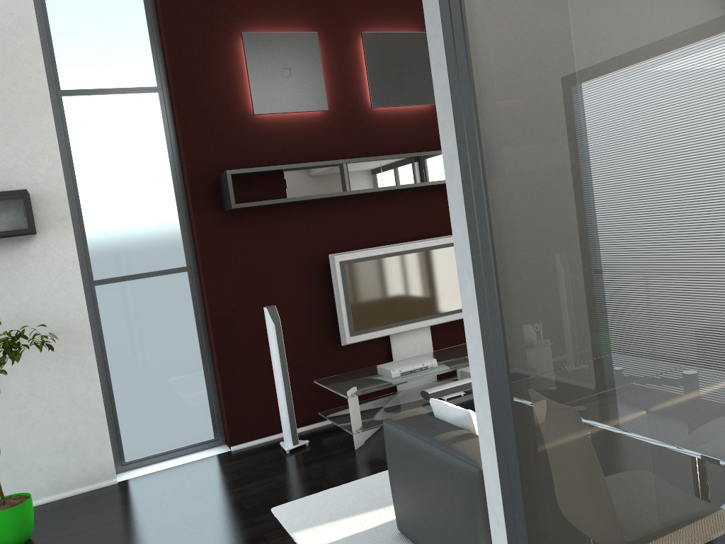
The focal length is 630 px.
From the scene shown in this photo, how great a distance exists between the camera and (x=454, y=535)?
282 centimetres

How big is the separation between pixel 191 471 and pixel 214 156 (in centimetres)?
252

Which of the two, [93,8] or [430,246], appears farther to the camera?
[430,246]

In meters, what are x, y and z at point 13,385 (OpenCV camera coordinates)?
(-2.55, 0.83, 4.58)

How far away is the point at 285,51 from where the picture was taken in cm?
536

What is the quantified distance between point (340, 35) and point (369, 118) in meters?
0.78

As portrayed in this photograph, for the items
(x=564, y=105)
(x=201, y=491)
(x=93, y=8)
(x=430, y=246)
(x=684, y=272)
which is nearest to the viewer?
(x=684, y=272)

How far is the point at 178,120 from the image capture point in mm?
5051

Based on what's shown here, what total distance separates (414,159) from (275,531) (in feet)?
10.9

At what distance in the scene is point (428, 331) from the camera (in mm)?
5964

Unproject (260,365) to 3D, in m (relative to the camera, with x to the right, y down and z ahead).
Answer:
(-0.87, 0.79, 5.35)

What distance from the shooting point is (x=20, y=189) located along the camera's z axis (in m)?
4.59

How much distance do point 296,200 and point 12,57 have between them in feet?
7.54

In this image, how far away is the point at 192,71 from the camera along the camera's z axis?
16.7ft

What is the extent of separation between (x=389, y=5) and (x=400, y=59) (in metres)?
0.52

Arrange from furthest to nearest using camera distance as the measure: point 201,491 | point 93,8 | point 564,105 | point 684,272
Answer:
1. point 93,8
2. point 201,491
3. point 564,105
4. point 684,272

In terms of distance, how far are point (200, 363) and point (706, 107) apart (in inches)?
200

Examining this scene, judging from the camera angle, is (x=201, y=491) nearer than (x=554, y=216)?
No

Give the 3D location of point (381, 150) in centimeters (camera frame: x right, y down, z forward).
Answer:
(17, -112, 581)

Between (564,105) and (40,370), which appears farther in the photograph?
(40,370)

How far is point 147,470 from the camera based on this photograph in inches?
199

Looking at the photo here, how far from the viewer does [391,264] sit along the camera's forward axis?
18.5 feet

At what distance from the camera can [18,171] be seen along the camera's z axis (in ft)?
15.0
